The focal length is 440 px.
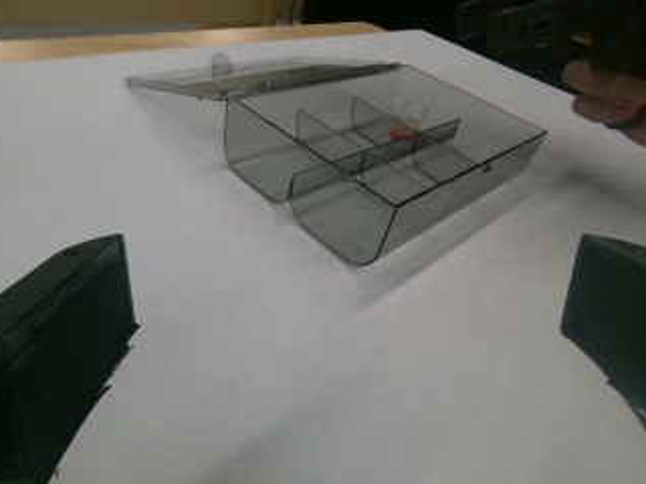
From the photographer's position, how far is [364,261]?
218 millimetres

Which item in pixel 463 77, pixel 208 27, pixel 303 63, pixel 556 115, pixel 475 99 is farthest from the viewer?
pixel 208 27

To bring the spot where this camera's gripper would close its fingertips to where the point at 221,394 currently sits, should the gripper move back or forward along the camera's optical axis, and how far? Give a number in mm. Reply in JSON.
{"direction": "forward", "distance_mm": 42}

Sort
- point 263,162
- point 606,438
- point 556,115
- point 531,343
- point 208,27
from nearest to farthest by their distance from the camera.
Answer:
point 606,438, point 531,343, point 263,162, point 556,115, point 208,27

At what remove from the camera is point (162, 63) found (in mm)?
370

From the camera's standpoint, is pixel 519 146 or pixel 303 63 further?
pixel 303 63

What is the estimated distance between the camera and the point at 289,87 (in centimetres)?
27.6

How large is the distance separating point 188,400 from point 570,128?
461 mm

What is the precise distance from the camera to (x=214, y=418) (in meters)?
0.149

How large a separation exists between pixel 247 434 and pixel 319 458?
1.02 inches

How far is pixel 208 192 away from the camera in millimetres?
246

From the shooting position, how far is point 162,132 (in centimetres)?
28.4

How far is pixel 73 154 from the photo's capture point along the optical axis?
24.5cm

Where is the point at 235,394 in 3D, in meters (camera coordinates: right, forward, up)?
(-0.032, 0.157, -0.055)

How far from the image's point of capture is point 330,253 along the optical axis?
0.749ft

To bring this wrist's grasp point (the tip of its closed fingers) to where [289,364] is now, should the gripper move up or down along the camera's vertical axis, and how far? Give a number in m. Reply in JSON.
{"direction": "down", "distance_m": 0.041}

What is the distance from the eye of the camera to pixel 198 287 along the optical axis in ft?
0.628

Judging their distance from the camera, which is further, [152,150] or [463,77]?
[463,77]

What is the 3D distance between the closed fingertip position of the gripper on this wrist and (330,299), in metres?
0.092

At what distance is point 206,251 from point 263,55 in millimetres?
297

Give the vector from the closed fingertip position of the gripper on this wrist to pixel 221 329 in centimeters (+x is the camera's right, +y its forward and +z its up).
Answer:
(-4.5, 6.3, -2.8)

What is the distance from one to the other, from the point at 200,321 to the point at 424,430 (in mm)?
97

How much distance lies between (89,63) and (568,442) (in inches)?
15.63

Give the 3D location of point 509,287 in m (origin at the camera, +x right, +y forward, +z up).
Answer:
(0.100, 0.241, -0.024)

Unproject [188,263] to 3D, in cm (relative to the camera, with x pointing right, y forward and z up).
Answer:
(-6.3, 20.1, -1.0)

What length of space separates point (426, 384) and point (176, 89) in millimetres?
282

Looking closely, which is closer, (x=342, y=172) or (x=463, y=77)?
(x=342, y=172)
